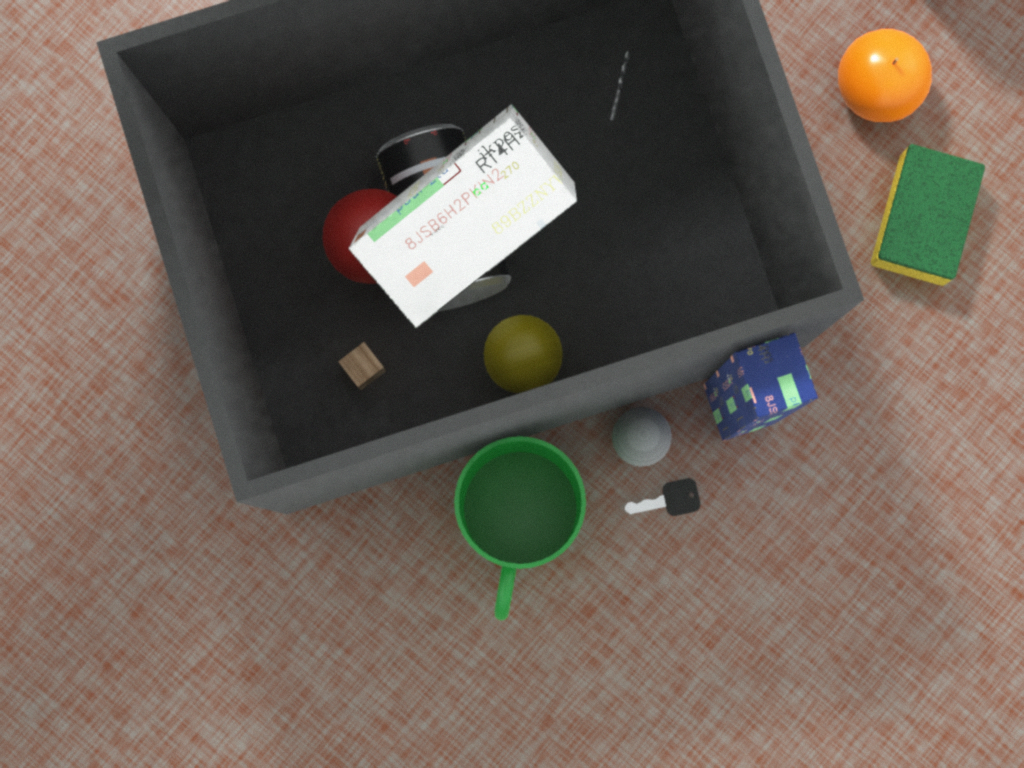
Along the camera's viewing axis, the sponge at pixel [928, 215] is 4.1 ft out.
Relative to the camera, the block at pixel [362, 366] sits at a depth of 4.0 ft.
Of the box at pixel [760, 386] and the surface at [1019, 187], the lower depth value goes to the box at pixel [760, 386].
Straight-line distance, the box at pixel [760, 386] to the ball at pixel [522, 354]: 0.7 ft.
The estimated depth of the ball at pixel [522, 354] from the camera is 3.9 ft.
